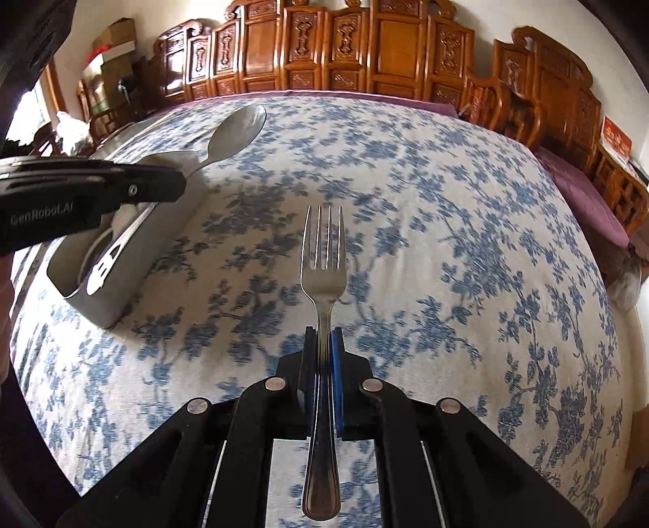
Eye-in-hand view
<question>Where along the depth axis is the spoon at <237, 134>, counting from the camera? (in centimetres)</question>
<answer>Roughly 13.9 cm.</answer>
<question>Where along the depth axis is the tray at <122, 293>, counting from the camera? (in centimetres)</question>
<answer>Roughly 16.7 cm.</answer>
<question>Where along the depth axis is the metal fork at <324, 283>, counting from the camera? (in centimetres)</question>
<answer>Roughly 14.3 cm.</answer>
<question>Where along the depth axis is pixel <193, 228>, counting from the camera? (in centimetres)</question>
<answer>Roughly 23.0 cm.</answer>
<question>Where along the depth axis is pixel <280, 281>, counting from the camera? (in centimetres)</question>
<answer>Roughly 18.8 cm.</answer>
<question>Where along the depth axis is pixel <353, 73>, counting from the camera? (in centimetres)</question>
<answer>Roughly 88.9 cm.</answer>
